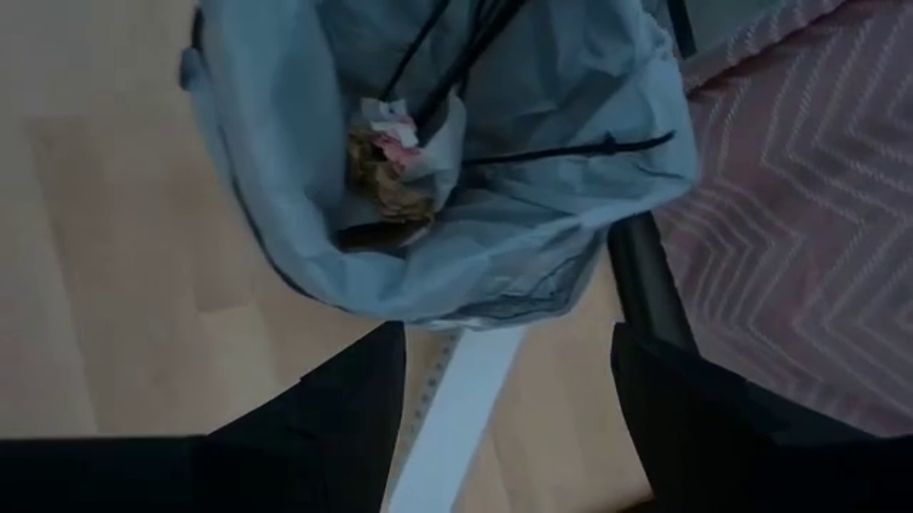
Operator: Give me the depth of the bag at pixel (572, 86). Answer in inches. Round it. Spell it out.
Robot: Eleven inches
Operator: In tool terms, how much left/right and up/down until the tool tip points at the bag (inches)? Round it. Spell it out.
Robot: Two inches to the right / two inches up
